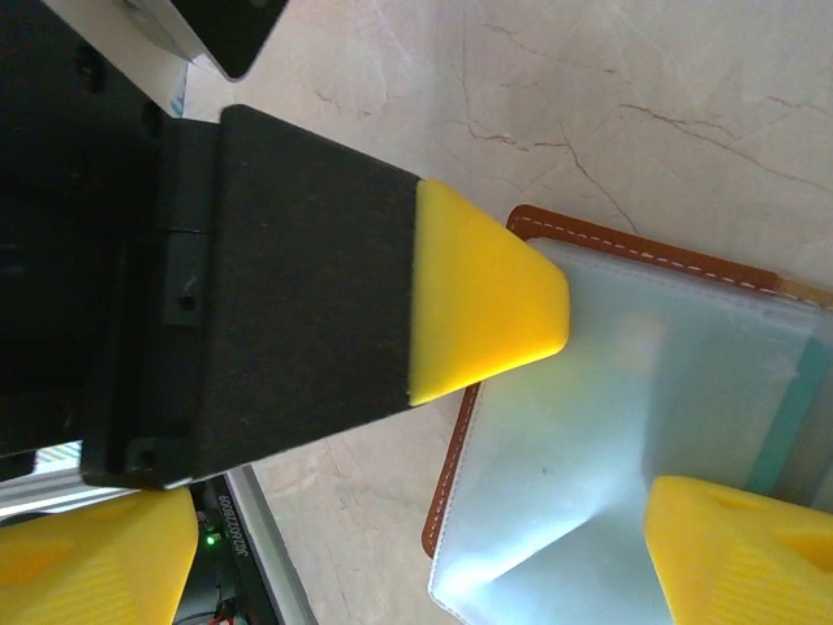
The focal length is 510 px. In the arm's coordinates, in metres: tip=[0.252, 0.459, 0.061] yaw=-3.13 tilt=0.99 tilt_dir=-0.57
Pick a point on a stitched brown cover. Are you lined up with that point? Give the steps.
Stitched brown cover: pixel (530, 222)
Going straight down, the gripper lands at: (540, 471)
Offset right in the picture: about -0.007 m
Offset up in the picture: about 0.058 m
Picture right, in the arm's axes = (cos(yaw), sin(yaw)) = (cos(-3.13), sin(-3.13)) = (-1.000, -0.012)
Picture up, in the arm's axes = (-sin(yaw), cos(yaw)) = (0.012, -1.000)
Move = offset right * picture right + offset up * picture up = -0.007 * (-1.000, -0.012) + 0.058 * (0.012, -1.000) = (0.008, -0.058) m
New position = tip + move = (0.252, 0.459) + (0.008, -0.058) = (0.260, 0.401) m
Distance to move = sqrt(0.008^2 + (-0.058)^2) = 0.059 m
Lined up (within 0.02 m)? 0.059 >= 0.02, so no
